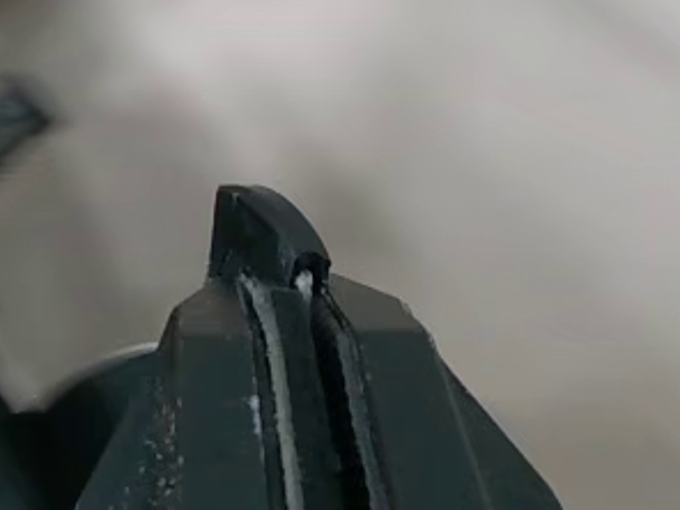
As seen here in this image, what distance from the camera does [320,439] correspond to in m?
0.068

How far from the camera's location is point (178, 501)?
0.194 ft

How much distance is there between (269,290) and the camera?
82 millimetres

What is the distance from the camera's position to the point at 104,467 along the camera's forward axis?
2.60 inches

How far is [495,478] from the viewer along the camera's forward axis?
68 millimetres

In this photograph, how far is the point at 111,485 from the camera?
0.211 feet

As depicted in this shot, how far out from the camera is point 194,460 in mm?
62
